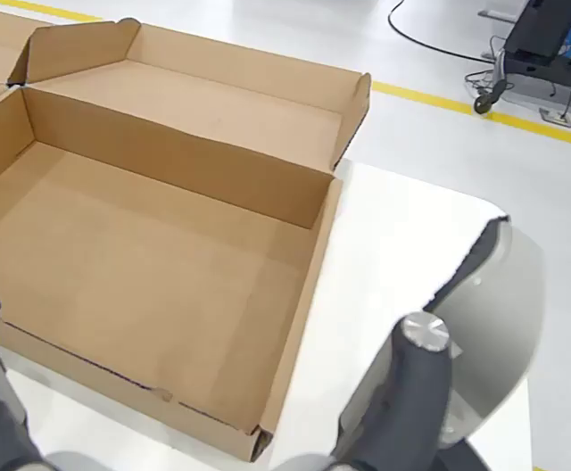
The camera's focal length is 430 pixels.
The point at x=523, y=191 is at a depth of 1.56 m.
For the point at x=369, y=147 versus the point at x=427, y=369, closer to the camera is the point at x=427, y=369.
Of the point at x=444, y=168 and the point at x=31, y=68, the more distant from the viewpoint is the point at x=444, y=168.
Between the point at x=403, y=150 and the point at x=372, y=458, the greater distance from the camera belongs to the point at x=403, y=150.
